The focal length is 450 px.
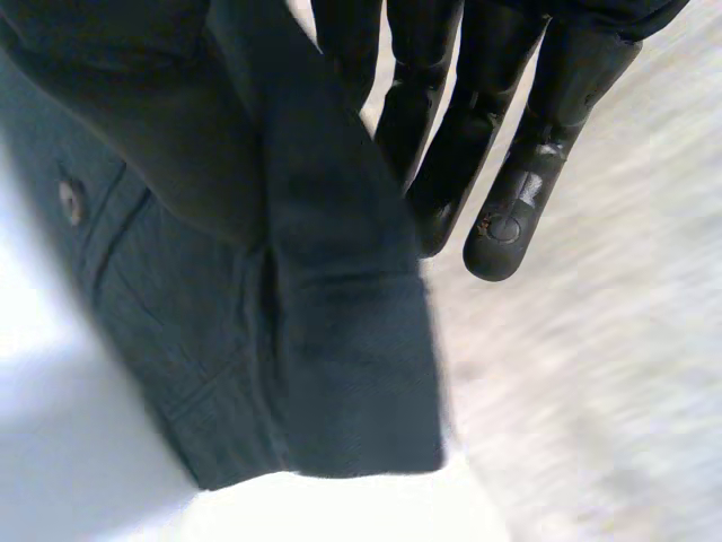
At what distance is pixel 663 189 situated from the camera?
50.1 centimetres

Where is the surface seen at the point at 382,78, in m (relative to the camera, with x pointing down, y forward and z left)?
(-0.276, 0.649, -0.038)

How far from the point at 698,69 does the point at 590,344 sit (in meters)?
0.34

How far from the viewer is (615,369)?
501 mm

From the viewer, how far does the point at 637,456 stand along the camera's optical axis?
48.5 cm

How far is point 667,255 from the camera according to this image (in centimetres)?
49.2

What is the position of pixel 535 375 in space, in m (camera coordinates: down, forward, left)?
(0.130, 0.534, -0.215)

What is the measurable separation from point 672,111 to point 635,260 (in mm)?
177

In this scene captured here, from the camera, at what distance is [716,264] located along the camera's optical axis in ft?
1.55

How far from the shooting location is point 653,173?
506 mm

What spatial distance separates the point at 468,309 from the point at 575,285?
0.426ft

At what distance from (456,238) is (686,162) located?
269 mm

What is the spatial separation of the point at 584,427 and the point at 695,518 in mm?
128

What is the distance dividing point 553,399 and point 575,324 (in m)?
0.09

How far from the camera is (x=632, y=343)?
49.7 cm

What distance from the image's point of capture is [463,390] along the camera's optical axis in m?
0.57

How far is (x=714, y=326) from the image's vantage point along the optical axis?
46.9cm

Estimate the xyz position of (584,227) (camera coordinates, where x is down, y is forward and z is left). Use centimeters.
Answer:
(-4.8, 52.8, -27.2)
